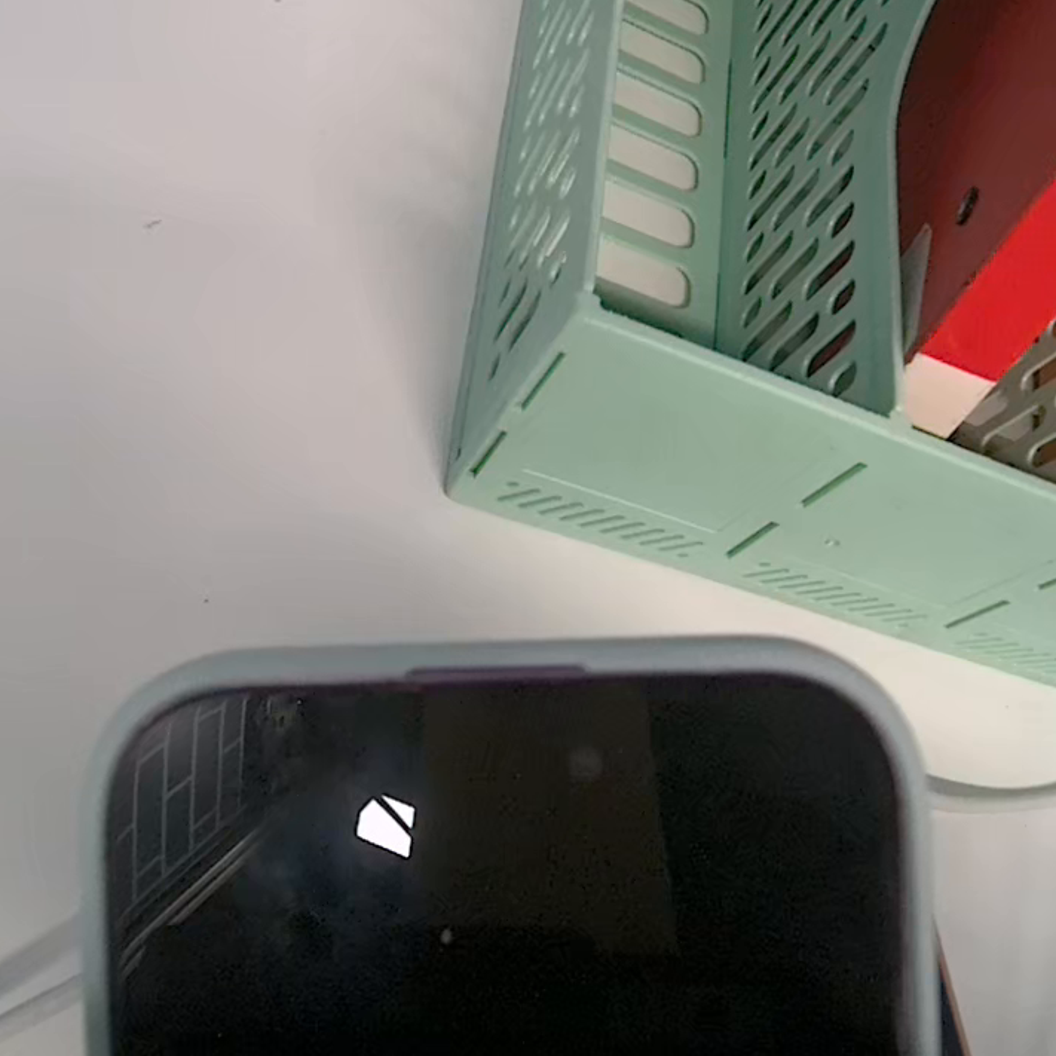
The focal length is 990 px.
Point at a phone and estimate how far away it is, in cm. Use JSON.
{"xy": [382, 872], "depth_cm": 8.5}
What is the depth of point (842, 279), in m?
0.251
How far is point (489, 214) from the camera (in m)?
0.311
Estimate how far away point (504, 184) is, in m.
0.307
